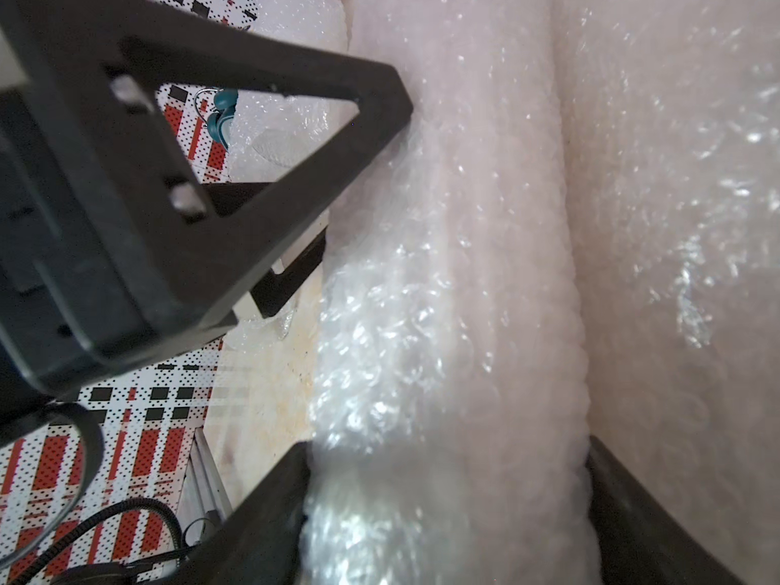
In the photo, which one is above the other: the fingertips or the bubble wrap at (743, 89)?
The bubble wrap at (743, 89).
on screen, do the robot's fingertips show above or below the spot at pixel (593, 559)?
Above.
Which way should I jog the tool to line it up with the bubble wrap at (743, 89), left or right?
Right.
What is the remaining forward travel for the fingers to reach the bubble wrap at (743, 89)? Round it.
2 inches.
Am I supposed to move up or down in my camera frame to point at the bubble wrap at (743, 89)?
Up.
